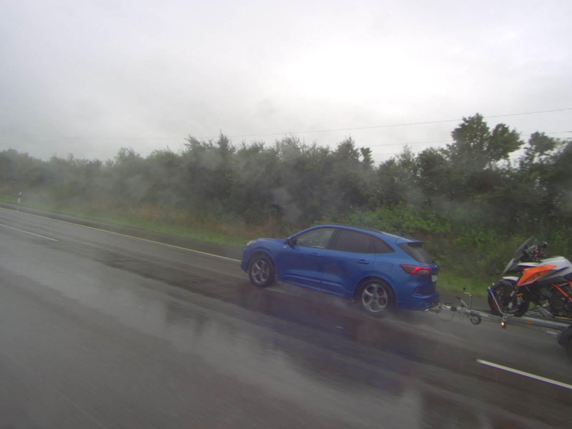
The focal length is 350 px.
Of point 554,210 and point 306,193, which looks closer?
point 554,210

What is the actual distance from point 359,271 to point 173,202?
24.2 meters

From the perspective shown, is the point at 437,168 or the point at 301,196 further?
the point at 301,196

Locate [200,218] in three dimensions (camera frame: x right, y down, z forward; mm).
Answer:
(-5886, 286, 24664)

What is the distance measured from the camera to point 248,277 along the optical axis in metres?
9.05

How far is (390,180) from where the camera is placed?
20.2 metres

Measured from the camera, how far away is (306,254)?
7.29 m

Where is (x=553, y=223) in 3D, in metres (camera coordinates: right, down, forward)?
(12.58, 0.43, 15.85)

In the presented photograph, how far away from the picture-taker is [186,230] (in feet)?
76.8

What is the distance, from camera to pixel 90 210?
31.6 metres

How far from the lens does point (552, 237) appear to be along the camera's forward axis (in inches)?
587

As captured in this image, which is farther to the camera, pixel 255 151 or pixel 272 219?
pixel 255 151

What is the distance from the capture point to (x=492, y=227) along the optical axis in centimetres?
1605

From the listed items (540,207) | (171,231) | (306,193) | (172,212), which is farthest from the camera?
(172,212)

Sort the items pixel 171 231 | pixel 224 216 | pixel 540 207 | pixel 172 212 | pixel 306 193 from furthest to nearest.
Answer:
1. pixel 172 212
2. pixel 224 216
3. pixel 306 193
4. pixel 171 231
5. pixel 540 207

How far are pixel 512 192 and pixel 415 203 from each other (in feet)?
18.0

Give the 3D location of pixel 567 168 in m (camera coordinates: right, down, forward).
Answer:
(12.52, -1.99, 15.01)

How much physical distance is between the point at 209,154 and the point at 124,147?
12.3 meters

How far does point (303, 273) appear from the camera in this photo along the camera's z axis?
7.37 metres

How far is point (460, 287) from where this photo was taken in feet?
18.6

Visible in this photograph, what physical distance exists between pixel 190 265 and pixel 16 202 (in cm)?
3142

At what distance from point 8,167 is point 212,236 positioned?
38603 millimetres

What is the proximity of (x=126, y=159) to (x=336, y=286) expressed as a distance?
32483mm
